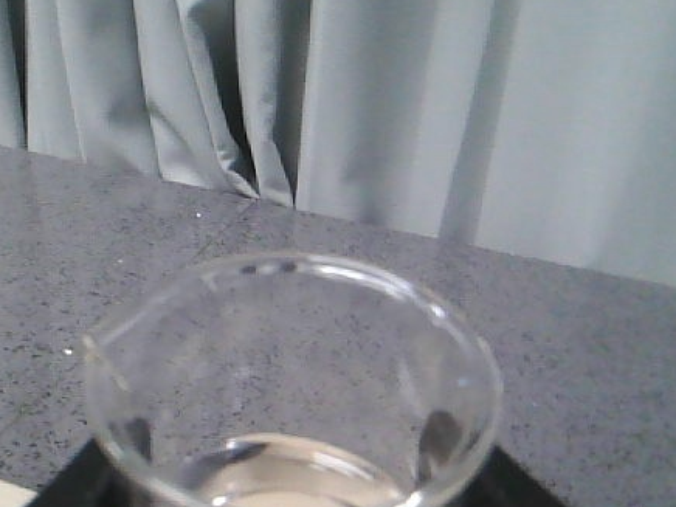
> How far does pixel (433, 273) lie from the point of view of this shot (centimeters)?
48.2 centimeters.
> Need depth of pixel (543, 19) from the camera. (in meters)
0.494 meters.
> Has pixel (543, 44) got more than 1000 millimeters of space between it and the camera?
No.
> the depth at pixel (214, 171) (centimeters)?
56.3 centimeters.
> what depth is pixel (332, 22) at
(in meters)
0.488 meters.
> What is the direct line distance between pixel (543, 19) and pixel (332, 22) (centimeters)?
13.3 centimeters.
